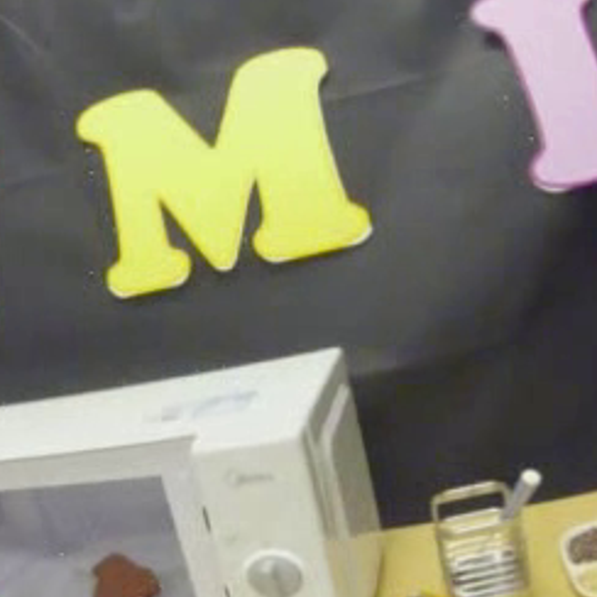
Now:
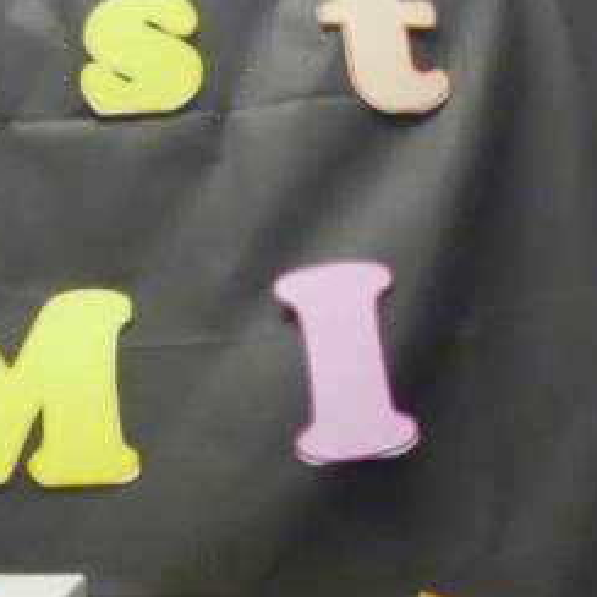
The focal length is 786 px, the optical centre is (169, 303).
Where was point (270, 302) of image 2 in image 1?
[470, 29]
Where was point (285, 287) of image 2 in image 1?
[482, 12]
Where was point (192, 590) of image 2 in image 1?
[453, 348]
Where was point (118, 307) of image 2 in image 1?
[311, 62]
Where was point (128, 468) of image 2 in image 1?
[359, 227]
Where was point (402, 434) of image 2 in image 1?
out of view
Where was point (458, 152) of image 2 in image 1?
out of view
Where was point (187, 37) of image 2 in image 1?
out of view
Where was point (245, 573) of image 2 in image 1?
[509, 330]
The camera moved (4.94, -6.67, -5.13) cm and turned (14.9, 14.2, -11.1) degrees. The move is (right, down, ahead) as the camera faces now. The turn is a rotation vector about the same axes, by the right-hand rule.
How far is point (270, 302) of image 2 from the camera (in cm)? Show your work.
In image 1: (470, 29)
Lens distortion: too large to triangulate
Depth by eye ≈ 105.7 cm
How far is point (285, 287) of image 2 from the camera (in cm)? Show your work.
In image 1: (482, 12)
Lens distortion: too large to triangulate
Depth by eye ≈ 105.3 cm
